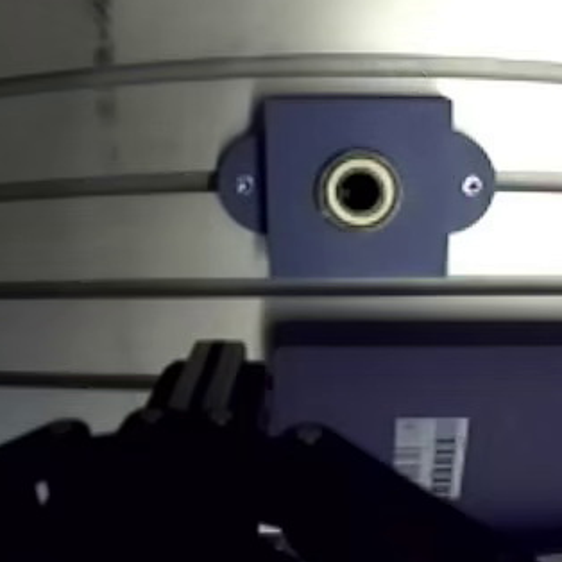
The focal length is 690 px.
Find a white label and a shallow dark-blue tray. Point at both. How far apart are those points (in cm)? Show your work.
White label: pixel (435, 451), depth ≈ 34.1 cm
Shallow dark-blue tray: pixel (557, 394), depth ≈ 33.1 cm
Gap across the image ≈ 6.7 cm
Depth gap = 34.1 − 33.1 = 1.0 cm
Distance = √(gap across the image² + depth gap²) = √(6.7² + 1.0²) = 6.8 cm
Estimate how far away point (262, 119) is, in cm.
28.7
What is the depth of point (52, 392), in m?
0.333
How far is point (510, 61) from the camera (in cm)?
28.5
